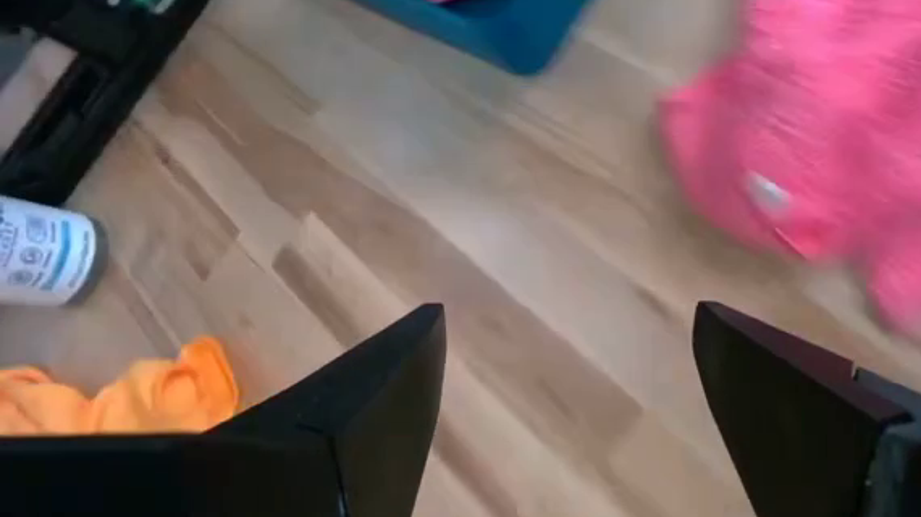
do i go right to grab the orange towel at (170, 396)? Return a boolean.

False

need the TCP aimed at the orange towel, camera frame up or down?

Down.

By how much should the gripper move forward to bring its tips level with the orange towel, in inches? Roughly is fine.

6 inches.

